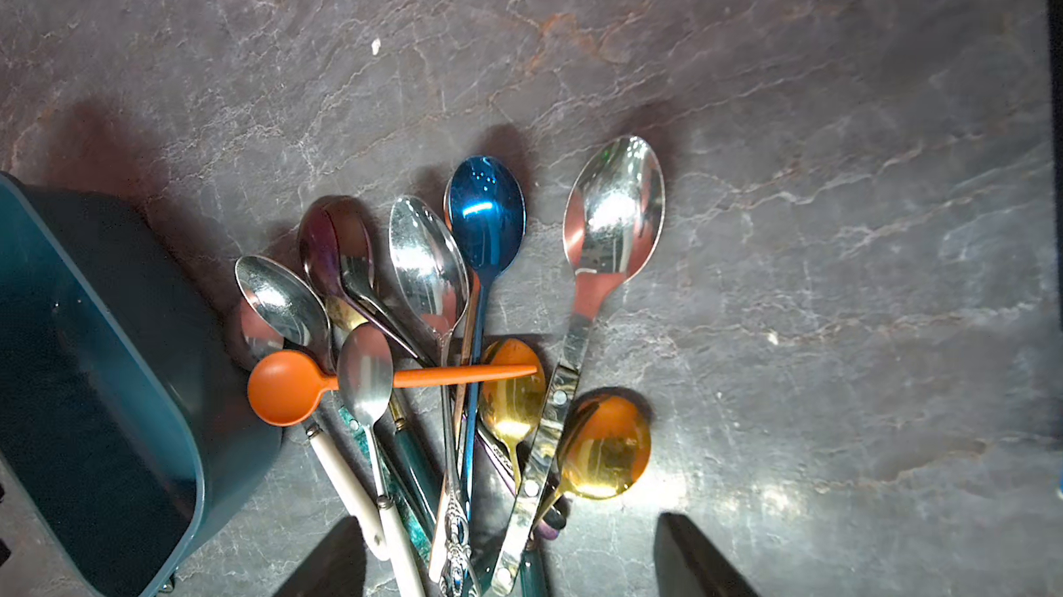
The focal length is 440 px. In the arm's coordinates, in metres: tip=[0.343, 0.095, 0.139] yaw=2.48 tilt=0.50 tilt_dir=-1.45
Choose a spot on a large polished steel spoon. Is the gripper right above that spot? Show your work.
Large polished steel spoon: pixel (612, 226)
Where the gripper would land: (608, 374)
Offset right in the picture: about 0.003 m
Offset up in the picture: about 0.066 m
Picture right, in the arm's axes = (cos(yaw), sin(yaw)) = (cos(2.48), sin(2.48)) = (-0.789, 0.614)
Picture up, in the arm's axes = (-sin(yaw), cos(yaw)) = (-0.614, -0.789)
Move = offset right * picture right + offset up * picture up = 0.003 * (-0.789, 0.614) + 0.066 * (-0.614, -0.789) = (-0.043, -0.050) m
New position = tip + move = (0.343, 0.095) + (-0.043, -0.050) = (0.300, 0.045) m
Length of the move = sqrt((-0.043)^2 + (-0.050)^2) = 0.066 m
Lined up (within 0.02 m)? 0.066 >= 0.02, so no
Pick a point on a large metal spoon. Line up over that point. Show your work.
Large metal spoon: pixel (367, 373)
Where the gripper would land: (608, 374)
Offset right in the picture: about -0.124 m
Offset up in the picture: about -0.008 m
Picture right, in the arm's axes = (cos(yaw), sin(yaw)) = (cos(2.48), sin(2.48)) = (-0.789, 0.614)
Picture up, in the arm's axes = (-sin(yaw), cos(yaw)) = (-0.614, -0.789)
Move = offset right * picture right + offset up * picture up = -0.124 * (-0.789, 0.614) + (-0.008) * (-0.614, -0.789) = (0.103, -0.070) m
New position = tip + move = (0.343, 0.095) + (0.103, -0.070) = (0.446, 0.025) m
Length of the move = sqrt(0.103^2 + (-0.070)^2) = 0.125 m
Lined up before moving (within 0.02 m)? 0.125 >= 0.02, so no
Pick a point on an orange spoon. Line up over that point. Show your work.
Orange spoon: pixel (288, 385)
Where the gripper would land: (608, 374)
Offset right in the picture: about -0.178 m
Offset up in the picture: about -0.020 m
Picture right, in the arm's axes = (cos(yaw), sin(yaw)) = (cos(2.48), sin(2.48)) = (-0.789, 0.614)
Picture up, in the arm's axes = (-sin(yaw), cos(yaw)) = (-0.614, -0.789)
Move = offset right * picture right + offset up * picture up = -0.178 * (-0.789, 0.614) + (-0.020) * (-0.614, -0.789) = (0.153, -0.094) m
New position = tip + move = (0.343, 0.095) + (0.153, -0.094) = (0.496, 0.001) m
Length of the move = sqrt(0.153^2 + (-0.094)^2) = 0.180 m
Lined up before moving (within 0.02 m)? 0.180 >= 0.02, so no
